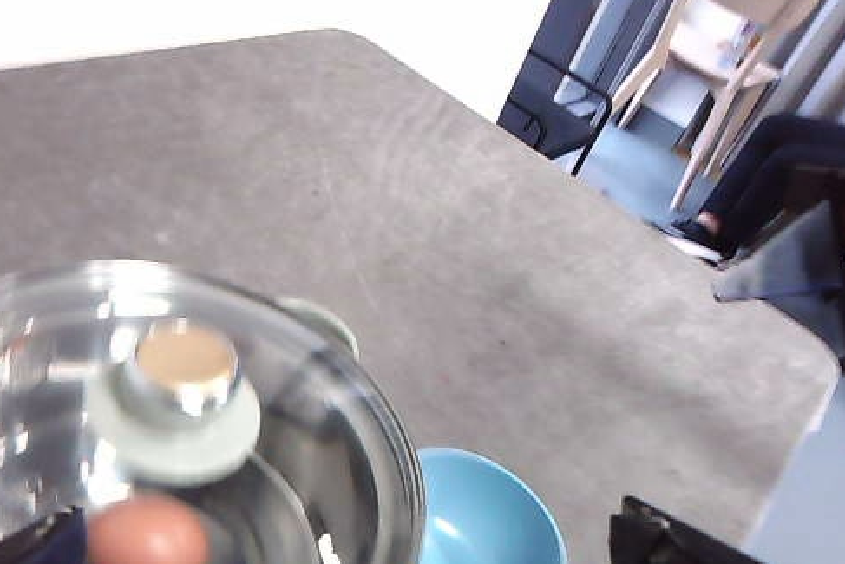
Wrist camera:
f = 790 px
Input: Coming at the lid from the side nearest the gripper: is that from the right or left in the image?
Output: right
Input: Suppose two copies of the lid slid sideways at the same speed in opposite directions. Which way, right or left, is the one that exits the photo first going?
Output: left
